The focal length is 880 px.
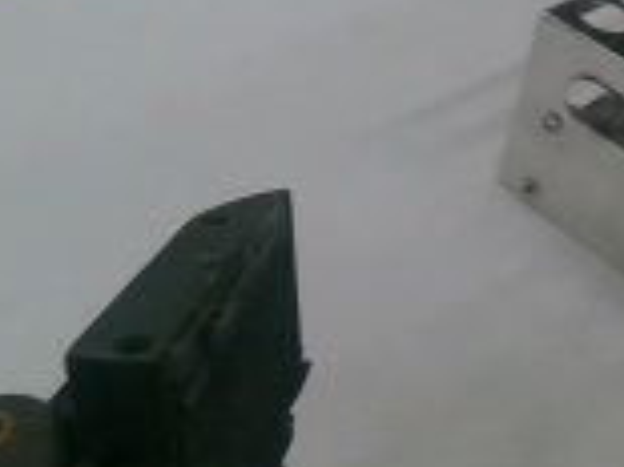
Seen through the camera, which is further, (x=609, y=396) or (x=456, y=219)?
(x=456, y=219)

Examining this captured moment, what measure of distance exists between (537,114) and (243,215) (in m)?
0.220

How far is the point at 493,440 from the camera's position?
9.70 inches

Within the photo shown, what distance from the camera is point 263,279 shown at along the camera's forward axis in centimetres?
9.0

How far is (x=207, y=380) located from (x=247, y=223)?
0.022m

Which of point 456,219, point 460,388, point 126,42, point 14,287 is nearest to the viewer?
point 460,388

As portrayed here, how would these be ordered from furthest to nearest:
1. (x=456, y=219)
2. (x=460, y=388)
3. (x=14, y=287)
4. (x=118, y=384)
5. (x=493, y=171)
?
(x=493, y=171) > (x=456, y=219) > (x=14, y=287) > (x=460, y=388) > (x=118, y=384)

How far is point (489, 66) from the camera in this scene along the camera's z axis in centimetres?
38.3

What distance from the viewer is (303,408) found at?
25.3cm

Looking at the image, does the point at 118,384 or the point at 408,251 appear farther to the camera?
the point at 408,251

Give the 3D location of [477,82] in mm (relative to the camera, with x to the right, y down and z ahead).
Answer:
(72, -66, 374)

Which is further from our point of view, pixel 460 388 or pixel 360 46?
pixel 360 46

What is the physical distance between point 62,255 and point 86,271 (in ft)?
0.035

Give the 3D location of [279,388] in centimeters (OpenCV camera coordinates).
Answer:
(-0.3, 1.7, 9.6)

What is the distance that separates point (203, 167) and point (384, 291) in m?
0.084

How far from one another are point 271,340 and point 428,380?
17.5cm

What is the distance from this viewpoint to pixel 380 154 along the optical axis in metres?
0.334

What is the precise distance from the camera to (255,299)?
8.8 centimetres

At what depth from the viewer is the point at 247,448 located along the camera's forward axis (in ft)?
0.289

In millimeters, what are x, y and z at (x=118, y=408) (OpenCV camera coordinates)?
(-15, 14, 75)

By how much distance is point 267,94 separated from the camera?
1.169 feet

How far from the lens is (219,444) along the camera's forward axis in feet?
0.266

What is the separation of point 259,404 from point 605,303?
22.2cm
